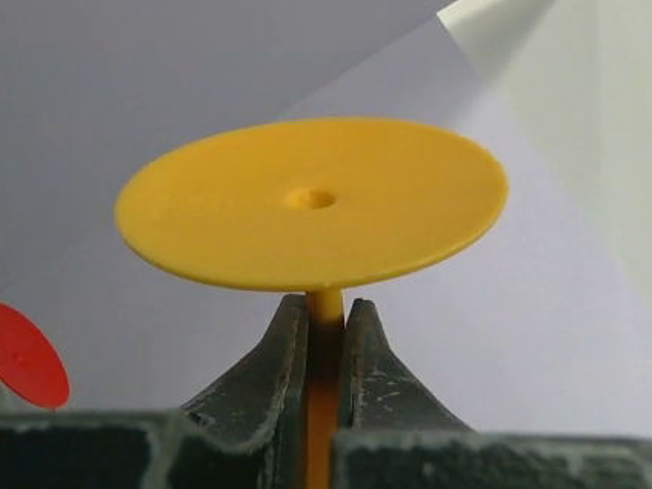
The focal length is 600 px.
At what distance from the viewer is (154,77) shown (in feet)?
2.555

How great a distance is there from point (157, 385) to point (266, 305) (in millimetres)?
203

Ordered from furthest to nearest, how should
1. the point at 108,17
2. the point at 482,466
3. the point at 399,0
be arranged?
the point at 399,0
the point at 108,17
the point at 482,466

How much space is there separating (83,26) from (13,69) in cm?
9.0

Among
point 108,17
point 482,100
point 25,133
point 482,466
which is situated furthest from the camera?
point 482,100

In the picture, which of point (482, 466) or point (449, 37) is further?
point (449, 37)

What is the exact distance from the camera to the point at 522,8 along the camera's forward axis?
3.284ft

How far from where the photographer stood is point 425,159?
12.4 centimetres

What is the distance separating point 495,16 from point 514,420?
2.174ft

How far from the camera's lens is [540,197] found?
92.2 cm

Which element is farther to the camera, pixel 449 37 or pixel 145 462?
pixel 449 37

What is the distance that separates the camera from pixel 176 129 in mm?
893

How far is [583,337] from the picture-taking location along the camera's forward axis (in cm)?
87.6

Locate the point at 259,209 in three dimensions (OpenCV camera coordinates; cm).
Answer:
(-1.2, -0.6, 11.0)

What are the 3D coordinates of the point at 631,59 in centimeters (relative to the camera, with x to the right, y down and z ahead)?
(50.3, -30.5, 95.4)

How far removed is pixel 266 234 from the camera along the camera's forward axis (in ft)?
0.341

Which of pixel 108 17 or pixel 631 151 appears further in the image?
pixel 631 151

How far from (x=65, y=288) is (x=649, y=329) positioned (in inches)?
36.09

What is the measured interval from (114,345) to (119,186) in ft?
0.806

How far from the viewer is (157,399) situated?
0.916m

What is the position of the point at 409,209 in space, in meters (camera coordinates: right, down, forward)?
(0.015, -0.006, 0.110)

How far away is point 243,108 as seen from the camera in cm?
93.3

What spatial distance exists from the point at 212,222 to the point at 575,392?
0.876m
